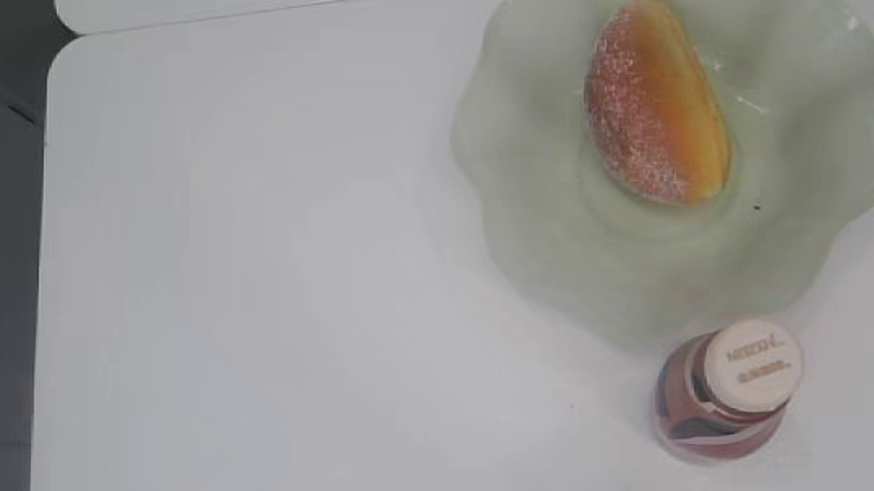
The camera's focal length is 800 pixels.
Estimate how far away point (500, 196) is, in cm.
42.2
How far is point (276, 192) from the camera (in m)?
0.488
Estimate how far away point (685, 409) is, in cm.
32.8
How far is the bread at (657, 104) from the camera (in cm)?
40.3
